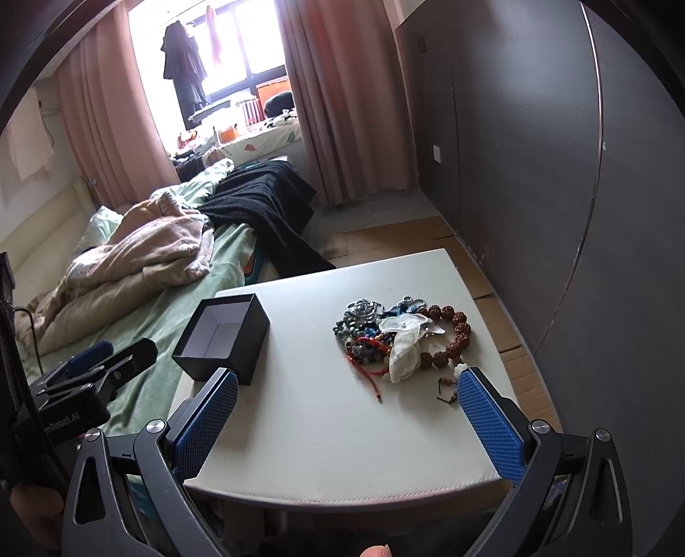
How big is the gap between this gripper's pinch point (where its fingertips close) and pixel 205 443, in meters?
0.078

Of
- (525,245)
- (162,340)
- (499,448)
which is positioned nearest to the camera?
(499,448)

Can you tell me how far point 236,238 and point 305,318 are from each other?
1.420 ft

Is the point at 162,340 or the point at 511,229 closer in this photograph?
the point at 162,340

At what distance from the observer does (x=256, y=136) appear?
142.5 cm

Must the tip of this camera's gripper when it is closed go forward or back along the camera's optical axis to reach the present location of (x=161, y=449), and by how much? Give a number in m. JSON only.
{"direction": "back", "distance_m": 0.076}

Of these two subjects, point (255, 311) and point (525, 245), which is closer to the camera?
point (255, 311)

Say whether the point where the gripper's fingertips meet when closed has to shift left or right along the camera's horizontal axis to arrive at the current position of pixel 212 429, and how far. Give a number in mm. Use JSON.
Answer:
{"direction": "left", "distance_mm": 51}

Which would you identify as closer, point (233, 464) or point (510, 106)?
point (233, 464)

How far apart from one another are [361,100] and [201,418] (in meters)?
1.644

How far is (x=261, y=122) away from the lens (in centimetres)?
182.3

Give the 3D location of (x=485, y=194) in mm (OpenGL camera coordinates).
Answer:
(495, 357, -798)

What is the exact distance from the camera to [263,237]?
79.6 centimetres

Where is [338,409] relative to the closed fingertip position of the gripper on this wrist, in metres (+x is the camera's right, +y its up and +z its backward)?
(-0.009, -0.084, -0.131)

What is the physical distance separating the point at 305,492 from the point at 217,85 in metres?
2.931

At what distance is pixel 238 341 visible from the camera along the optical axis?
0.293 m

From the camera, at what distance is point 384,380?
27.6cm

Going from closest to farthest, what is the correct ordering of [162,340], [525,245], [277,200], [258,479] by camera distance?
1. [258,479]
2. [162,340]
3. [525,245]
4. [277,200]

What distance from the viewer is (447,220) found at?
4.224 feet

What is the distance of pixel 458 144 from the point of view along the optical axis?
88.0 centimetres

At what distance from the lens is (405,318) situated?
0.978 feet

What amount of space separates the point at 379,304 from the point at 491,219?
697 millimetres

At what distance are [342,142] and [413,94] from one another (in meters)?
0.528

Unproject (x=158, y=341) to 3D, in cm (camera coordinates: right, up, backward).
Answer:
(-35.2, -8.6, -39.8)

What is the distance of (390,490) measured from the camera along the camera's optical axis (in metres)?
0.183

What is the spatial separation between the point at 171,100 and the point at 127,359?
98.76 inches

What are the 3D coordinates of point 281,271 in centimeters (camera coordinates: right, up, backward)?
(-22.6, 8.4, -90.5)
